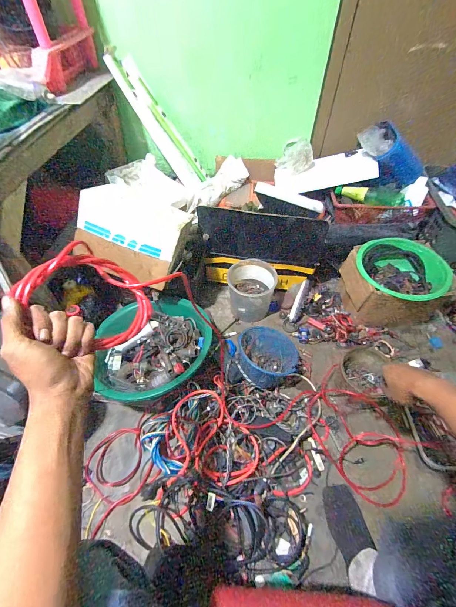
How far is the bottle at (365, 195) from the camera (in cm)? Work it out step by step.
Edge pixels: (335, 195), (404, 197)
True span: about 23.8 cm
Apparent span = sqrt((404 - 335)^2 + (197 - 195)^2) = 69 px
Focal length: about 280 px
Depth = focal length * true span / apparent span = 280 * 23.8 / 69 = 96.6 cm
